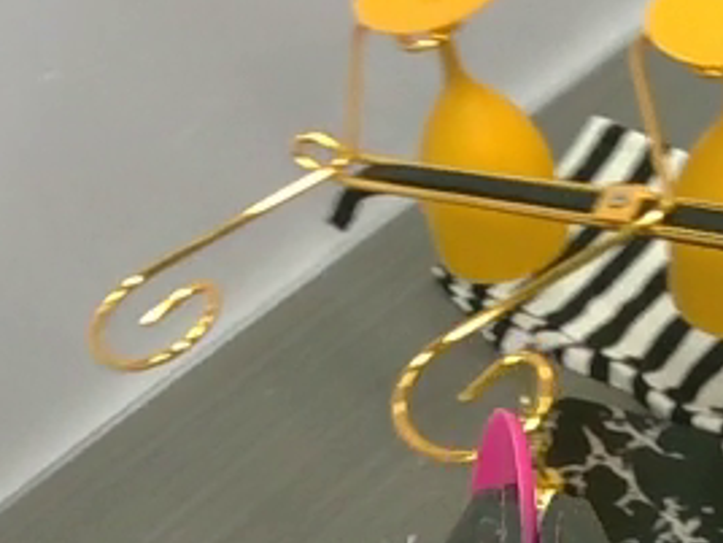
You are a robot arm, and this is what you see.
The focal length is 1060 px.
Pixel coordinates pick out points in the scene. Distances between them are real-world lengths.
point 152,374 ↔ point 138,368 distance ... 0.03 metres
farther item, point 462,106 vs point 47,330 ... point 47,330
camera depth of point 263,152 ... 0.82 metres
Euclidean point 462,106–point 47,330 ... 0.38 metres
